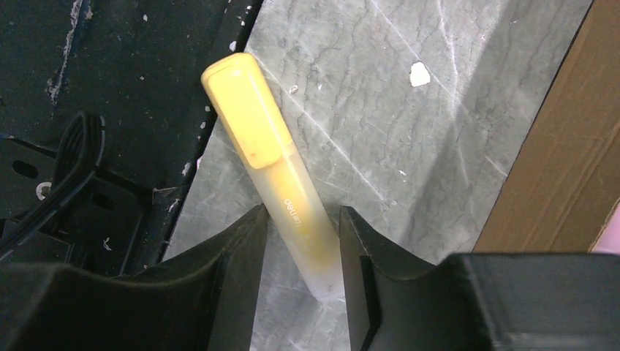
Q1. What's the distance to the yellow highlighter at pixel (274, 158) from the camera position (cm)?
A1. Depth: 13.3 centimetres.

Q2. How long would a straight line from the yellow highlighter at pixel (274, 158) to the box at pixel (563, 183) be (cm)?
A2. My estimate is 11.1 centimetres.

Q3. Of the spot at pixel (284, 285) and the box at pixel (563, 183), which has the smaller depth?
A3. Should be the box at pixel (563, 183).

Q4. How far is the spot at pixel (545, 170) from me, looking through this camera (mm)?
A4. It's roughly 128 millimetres from the lens.

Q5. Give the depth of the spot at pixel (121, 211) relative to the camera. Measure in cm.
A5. Depth: 14.3 centimetres.

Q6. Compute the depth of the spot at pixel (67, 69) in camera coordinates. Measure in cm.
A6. Roughly 13.2 centimetres.

